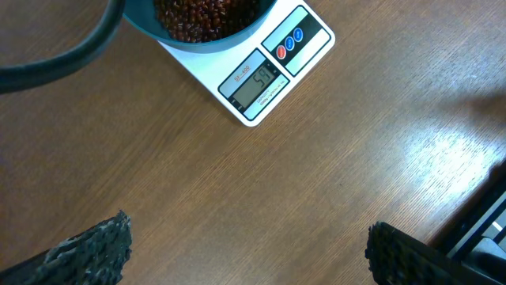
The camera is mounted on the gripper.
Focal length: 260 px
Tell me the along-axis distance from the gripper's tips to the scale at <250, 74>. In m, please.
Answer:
0.234
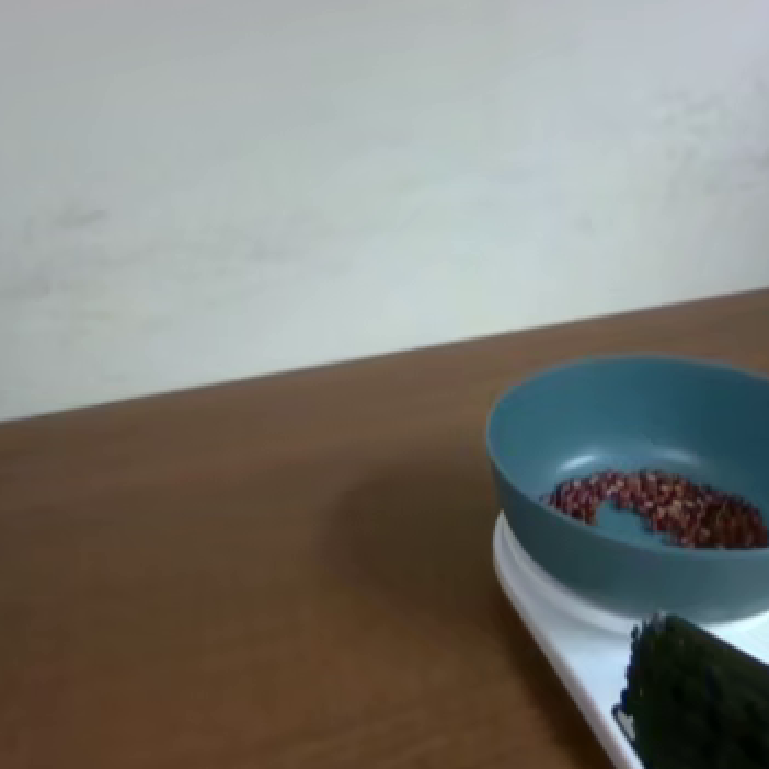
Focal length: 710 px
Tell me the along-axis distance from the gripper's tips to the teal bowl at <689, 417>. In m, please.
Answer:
0.286
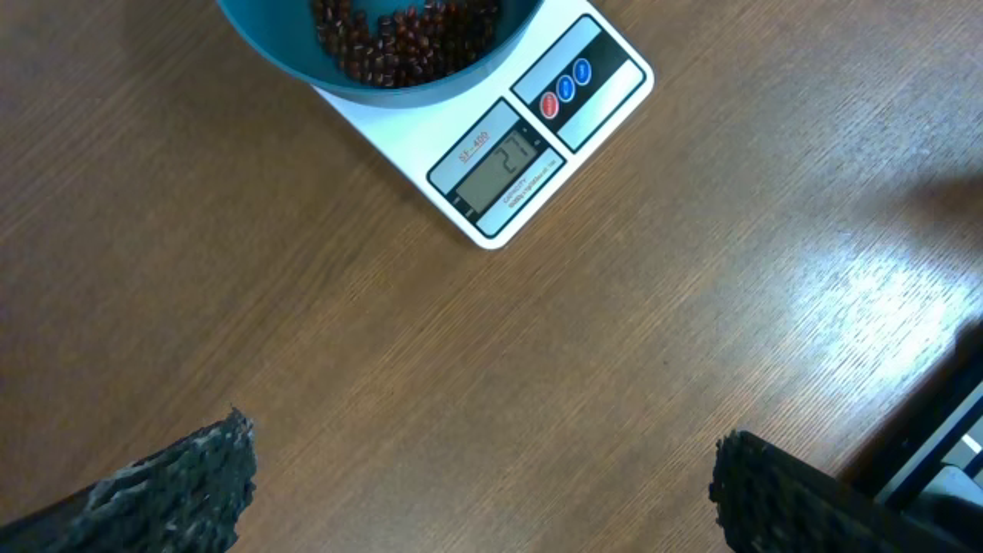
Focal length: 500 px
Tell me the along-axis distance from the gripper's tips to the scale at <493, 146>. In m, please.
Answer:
0.234
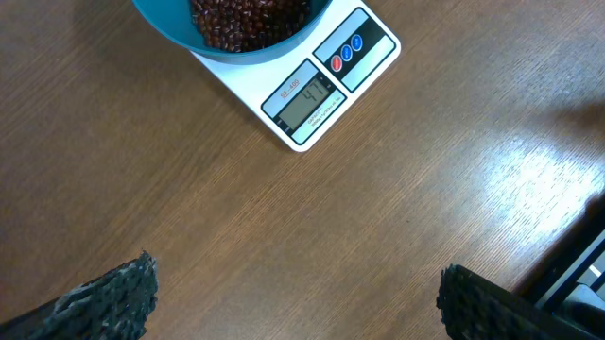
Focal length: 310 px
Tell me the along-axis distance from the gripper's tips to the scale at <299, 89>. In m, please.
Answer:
0.234
